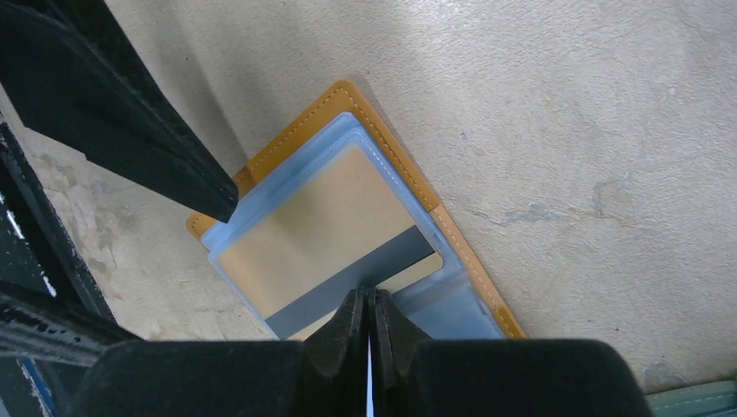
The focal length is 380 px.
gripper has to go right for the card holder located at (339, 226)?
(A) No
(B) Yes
(A)
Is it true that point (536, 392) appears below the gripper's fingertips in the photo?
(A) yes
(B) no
(A)
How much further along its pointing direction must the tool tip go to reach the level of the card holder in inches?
0.8 inches
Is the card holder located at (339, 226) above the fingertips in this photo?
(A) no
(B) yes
(B)
